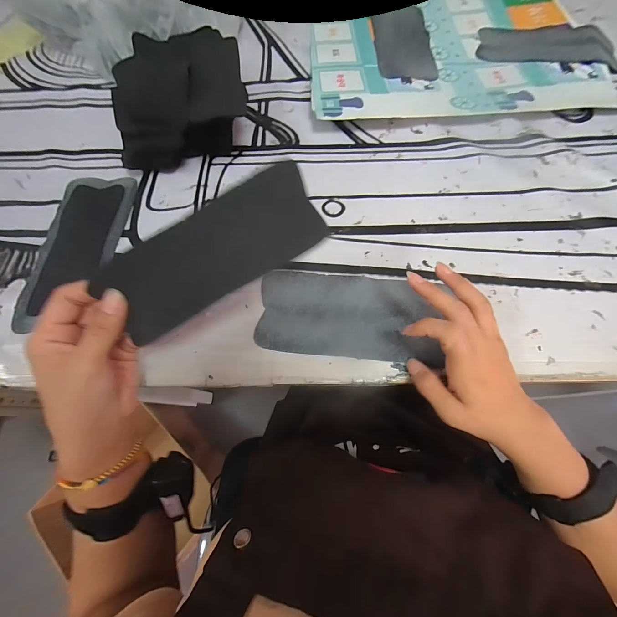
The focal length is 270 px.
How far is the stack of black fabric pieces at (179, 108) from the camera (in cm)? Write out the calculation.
Edge pixels: (173, 35), (173, 170)
True size ~ 18.7 cm
Apparent size = 170 - 35 = 135 px
Distance = focal length * true size / apparent size = 270 * 18.7 / 135 = 37.4 cm
